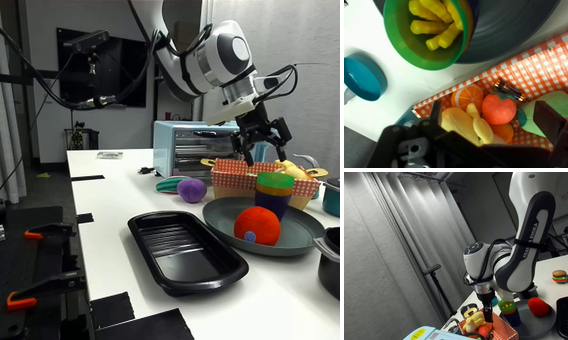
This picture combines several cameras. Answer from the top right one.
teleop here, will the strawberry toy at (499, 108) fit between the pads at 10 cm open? yes
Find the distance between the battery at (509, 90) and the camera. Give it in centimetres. roughly 26.5 cm
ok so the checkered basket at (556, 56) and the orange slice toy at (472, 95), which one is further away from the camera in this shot the orange slice toy
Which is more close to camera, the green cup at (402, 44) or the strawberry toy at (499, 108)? the green cup
